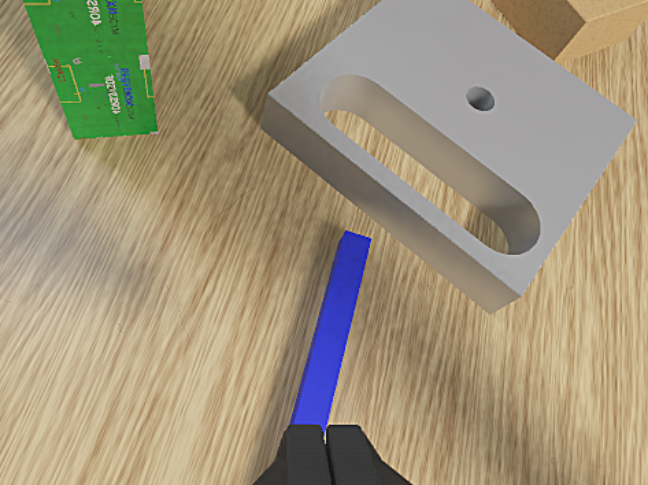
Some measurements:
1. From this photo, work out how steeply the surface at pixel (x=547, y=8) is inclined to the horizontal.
90°
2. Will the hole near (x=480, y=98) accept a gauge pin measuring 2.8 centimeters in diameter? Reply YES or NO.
NO
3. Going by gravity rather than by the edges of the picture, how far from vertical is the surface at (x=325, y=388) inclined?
90°
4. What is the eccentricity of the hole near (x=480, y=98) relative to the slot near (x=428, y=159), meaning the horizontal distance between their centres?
5.5 centimeters
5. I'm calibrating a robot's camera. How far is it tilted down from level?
63°
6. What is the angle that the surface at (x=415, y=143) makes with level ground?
90°
